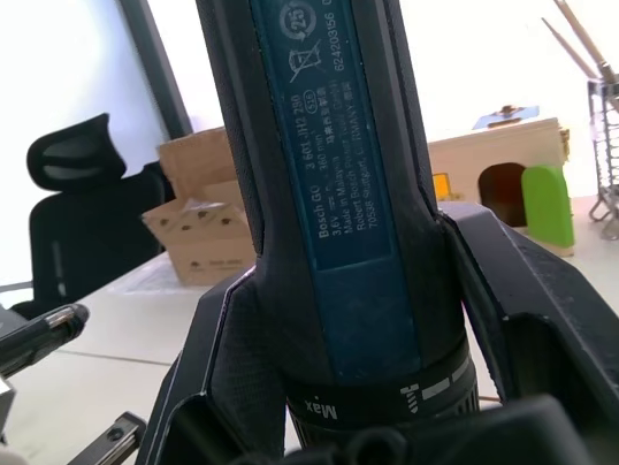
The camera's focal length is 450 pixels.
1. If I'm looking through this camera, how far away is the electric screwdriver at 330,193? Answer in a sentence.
The electric screwdriver at 330,193 has a depth from the camera of 69 mm.
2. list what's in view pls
A Bosch power tool, black gripper fingers, a black office chair, cardboard boxes, a green object, a wire mesh holder and a white table.
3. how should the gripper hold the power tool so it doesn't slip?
Keep both fingers firmly around the body and avoid twisting the ring at its end.
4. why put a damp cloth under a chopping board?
It stops the board from sliding around while you cut.
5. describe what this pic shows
A black gripper is holding a dark Bosch power tool with a blue label panel up close, with a white table, cardboard boxes and a black office chair behind it.
